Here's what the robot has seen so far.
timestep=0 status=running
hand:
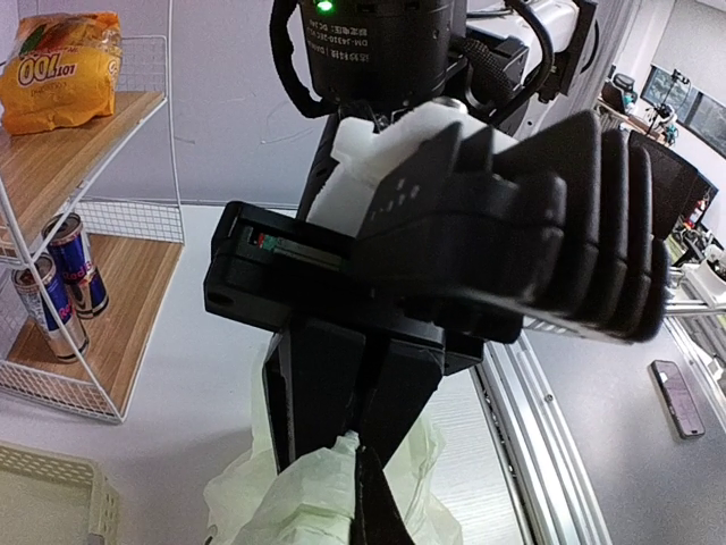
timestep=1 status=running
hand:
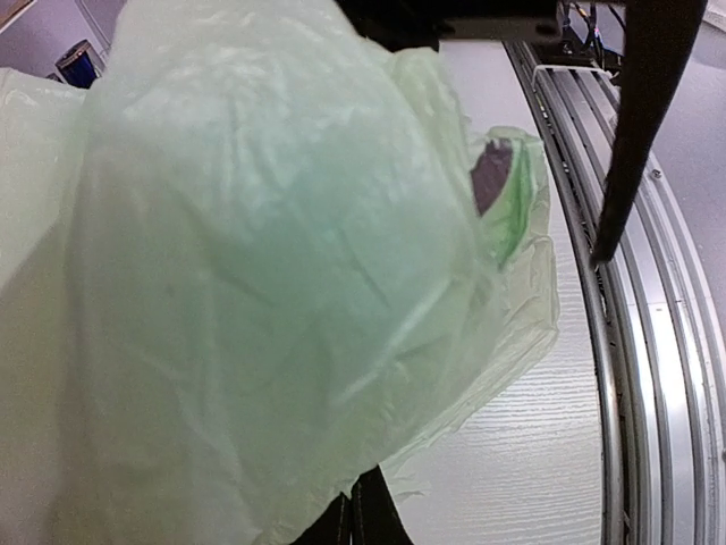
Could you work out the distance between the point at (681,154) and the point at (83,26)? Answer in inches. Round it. Estimated: 37 inches.
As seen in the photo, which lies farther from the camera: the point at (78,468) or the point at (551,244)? My answer is the point at (551,244).
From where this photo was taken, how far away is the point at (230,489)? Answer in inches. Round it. The point at (230,489) sits about 7 inches away.
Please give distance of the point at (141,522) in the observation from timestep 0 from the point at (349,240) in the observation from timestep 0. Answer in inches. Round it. Estimated: 15 inches.
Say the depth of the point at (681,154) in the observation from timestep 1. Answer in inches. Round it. 11 inches, roughly.
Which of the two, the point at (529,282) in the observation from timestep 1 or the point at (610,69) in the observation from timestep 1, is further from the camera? The point at (610,69) in the observation from timestep 1 sits farther back.
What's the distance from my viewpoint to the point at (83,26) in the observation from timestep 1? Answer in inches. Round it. 21 inches, roughly.
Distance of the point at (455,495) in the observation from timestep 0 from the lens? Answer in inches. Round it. The depth is 14 inches.
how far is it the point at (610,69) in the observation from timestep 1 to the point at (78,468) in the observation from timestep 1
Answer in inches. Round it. Just about 25 inches.
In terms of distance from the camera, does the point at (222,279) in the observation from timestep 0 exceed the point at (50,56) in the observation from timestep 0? no
